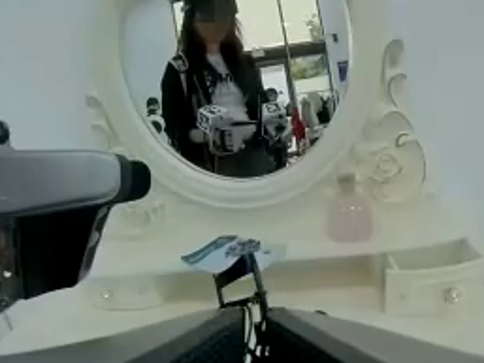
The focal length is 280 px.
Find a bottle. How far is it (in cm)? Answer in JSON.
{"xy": [351, 215], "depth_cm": 43.3}
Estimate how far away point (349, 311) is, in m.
0.397
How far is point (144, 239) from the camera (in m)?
0.559
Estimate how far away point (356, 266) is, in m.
0.466
